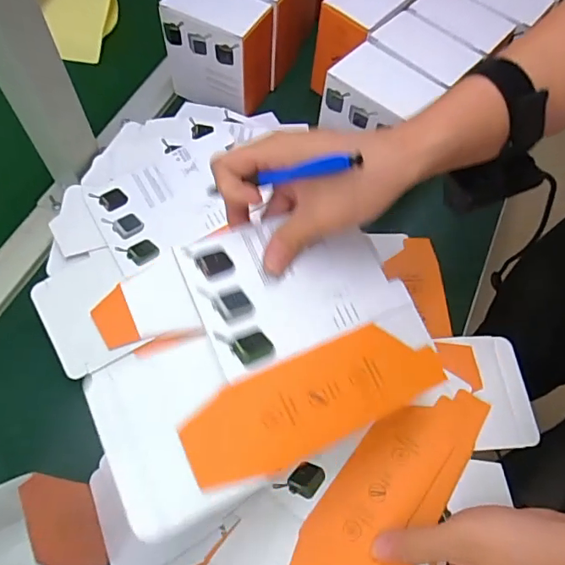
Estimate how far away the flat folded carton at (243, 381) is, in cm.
32.0
